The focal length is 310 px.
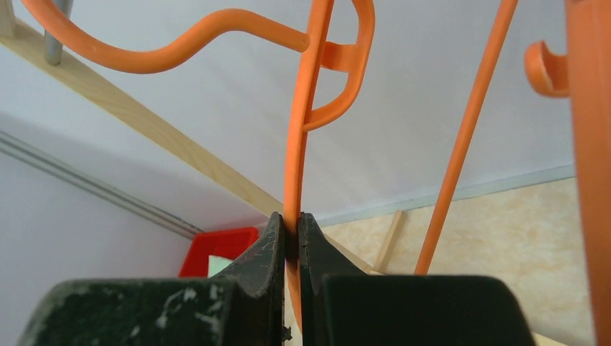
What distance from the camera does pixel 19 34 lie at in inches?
9.15

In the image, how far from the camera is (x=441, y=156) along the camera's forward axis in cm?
52.5

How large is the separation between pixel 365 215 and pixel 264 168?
24.0 cm

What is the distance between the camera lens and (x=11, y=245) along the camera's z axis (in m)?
0.658

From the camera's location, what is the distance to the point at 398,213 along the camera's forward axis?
60.5cm

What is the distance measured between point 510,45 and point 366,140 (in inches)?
9.33

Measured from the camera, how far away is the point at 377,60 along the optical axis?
0.403 m

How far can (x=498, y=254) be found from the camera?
0.473m

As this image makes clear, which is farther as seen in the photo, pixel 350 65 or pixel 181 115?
pixel 181 115

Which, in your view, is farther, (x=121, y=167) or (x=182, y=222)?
(x=182, y=222)

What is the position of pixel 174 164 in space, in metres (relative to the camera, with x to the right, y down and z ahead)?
(-0.291, -0.023, 0.691)

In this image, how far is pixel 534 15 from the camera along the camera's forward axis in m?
0.327

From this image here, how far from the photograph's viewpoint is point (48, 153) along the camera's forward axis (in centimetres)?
72.2

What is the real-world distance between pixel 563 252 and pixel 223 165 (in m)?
0.468

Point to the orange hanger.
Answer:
[308,108]

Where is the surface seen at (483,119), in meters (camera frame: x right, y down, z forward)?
(0.259, -0.081, 0.449)

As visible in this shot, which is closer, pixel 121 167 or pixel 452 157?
pixel 452 157

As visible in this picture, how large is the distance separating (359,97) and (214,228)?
682mm
